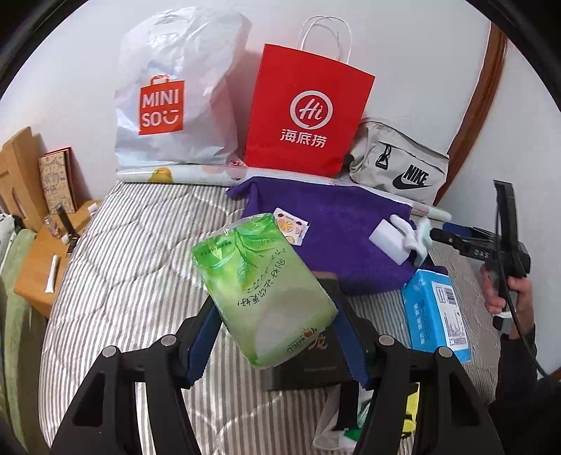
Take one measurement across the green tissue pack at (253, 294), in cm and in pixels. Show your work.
Real size ≈ 5.0 cm
Edge pixels: (221, 315), (303, 263)
Apparent size = √((303 − 221)² + (315 − 263)²) = 97 px
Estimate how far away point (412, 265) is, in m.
0.326
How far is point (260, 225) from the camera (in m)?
0.123
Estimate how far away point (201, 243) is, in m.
0.116
